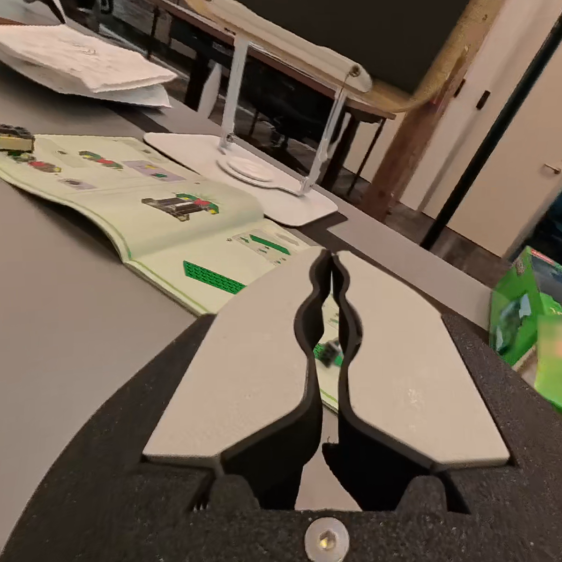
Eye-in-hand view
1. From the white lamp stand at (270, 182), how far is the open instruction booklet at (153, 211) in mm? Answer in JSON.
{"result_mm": 222}
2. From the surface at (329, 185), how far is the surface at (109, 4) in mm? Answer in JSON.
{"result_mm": 2821}
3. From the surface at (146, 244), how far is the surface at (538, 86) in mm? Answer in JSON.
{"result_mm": 3795}
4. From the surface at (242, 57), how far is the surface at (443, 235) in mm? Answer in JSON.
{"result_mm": 3278}
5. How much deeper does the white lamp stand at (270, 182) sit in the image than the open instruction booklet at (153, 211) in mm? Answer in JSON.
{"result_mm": 191}
